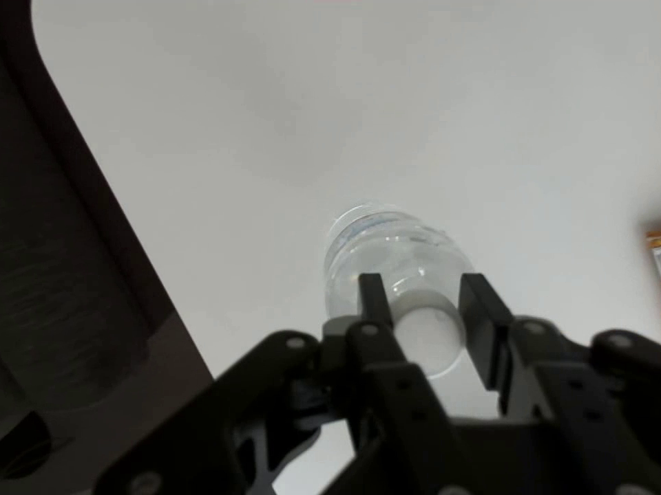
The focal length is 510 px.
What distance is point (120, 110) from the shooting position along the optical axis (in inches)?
16.60

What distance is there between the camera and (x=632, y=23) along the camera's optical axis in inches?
15.03

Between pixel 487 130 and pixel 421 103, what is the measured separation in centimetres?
5.9

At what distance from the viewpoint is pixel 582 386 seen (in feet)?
0.32

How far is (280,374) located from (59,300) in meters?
0.84

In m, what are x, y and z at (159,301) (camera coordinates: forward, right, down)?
(1.090, -0.369, 0.117)

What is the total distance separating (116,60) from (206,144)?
9.5cm

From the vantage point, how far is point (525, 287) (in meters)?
0.45

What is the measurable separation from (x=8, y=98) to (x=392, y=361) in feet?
3.03

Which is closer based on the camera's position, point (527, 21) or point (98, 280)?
point (527, 21)

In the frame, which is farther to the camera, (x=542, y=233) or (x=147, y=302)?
(x=147, y=302)

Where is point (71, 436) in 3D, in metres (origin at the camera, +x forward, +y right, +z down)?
(1.429, -0.733, 0.536)

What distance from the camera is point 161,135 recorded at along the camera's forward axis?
426mm

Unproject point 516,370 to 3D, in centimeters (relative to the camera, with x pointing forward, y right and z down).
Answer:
(11.9, 4.4, 2.9)

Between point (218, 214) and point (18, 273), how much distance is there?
53.4cm

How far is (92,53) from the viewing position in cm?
40.9

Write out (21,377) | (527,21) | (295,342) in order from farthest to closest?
1. (21,377)
2. (527,21)
3. (295,342)

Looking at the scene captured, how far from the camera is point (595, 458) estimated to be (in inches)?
2.96

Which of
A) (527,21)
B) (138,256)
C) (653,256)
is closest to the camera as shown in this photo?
(527,21)

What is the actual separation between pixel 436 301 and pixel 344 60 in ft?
0.95

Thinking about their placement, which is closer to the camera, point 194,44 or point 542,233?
point 194,44

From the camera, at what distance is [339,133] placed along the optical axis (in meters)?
0.42

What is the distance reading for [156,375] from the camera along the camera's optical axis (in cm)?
135.0
